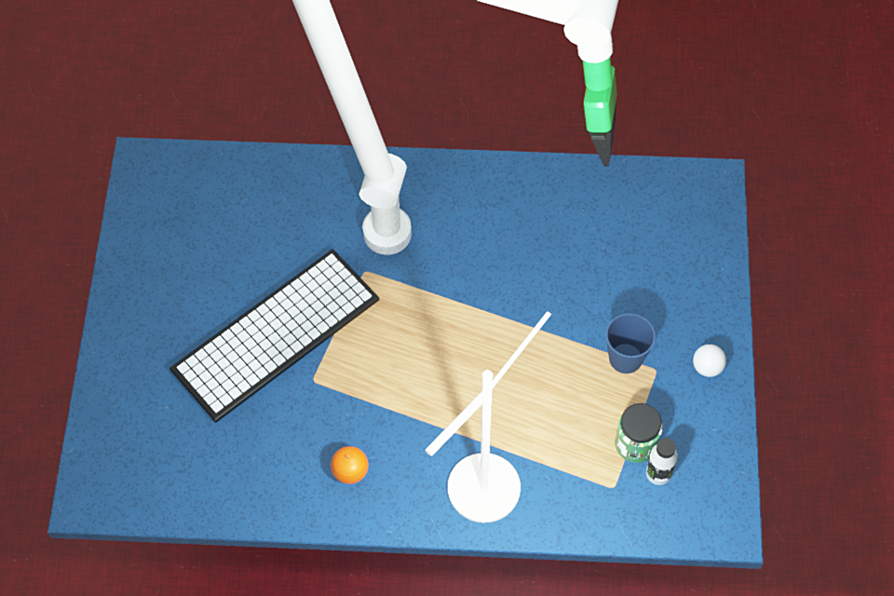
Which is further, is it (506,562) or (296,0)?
(506,562)

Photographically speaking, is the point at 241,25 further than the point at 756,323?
Yes

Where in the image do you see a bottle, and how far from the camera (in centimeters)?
(661, 462), 255.5 centimeters

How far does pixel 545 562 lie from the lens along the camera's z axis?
3217 millimetres

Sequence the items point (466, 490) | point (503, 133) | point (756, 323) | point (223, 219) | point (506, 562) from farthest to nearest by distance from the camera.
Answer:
point (503, 133), point (756, 323), point (506, 562), point (223, 219), point (466, 490)

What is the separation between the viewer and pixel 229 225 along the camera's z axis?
287.1cm

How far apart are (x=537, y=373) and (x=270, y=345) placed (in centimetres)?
46.0

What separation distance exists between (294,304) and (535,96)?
1.191 metres

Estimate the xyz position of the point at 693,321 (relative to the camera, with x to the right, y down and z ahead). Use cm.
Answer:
(42.8, 4.1, 277.1)

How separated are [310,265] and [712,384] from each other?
0.729m

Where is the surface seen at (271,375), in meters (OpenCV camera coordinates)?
(-0.299, 0.132, 2.713)

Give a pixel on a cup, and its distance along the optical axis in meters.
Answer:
(629, 342), 2.741 meters

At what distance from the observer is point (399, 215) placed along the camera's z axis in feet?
9.186

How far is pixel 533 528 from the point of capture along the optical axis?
259.5 centimetres

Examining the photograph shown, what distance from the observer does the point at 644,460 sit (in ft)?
8.649

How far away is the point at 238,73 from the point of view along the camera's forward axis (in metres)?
3.797

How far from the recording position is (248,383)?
2707 millimetres

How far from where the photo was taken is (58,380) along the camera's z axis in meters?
3.419

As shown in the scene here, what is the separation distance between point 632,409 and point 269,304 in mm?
660
